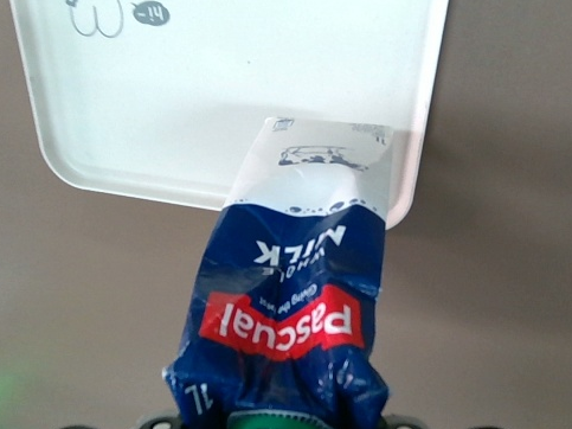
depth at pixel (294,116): 34.2 cm.
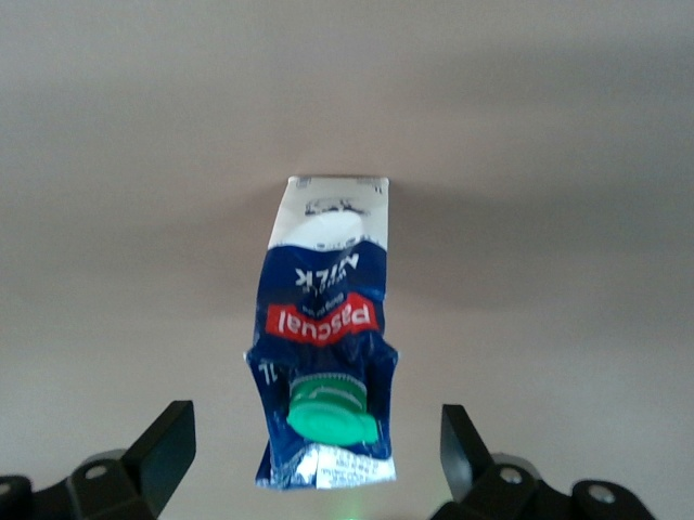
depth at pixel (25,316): 40.4 cm.
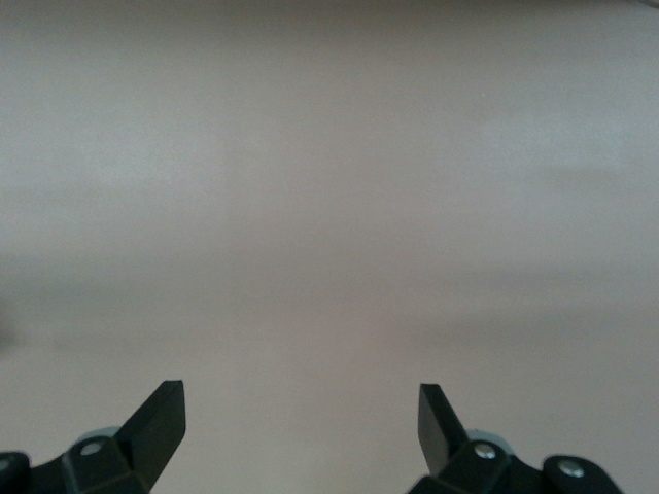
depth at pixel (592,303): 57.4 cm.
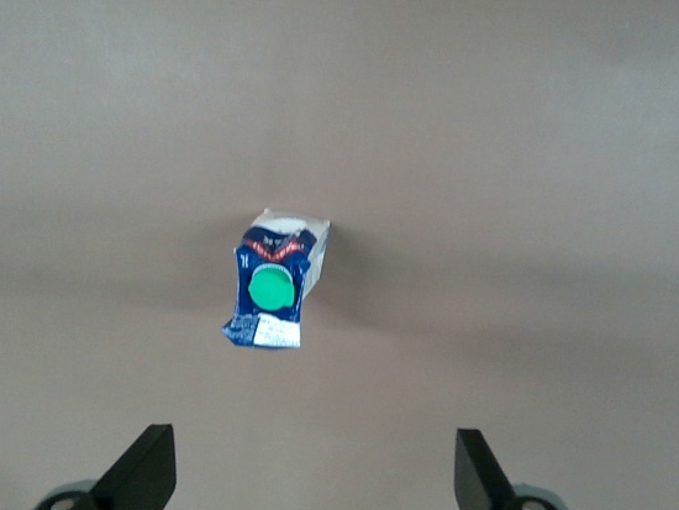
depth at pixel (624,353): 55.5 cm.
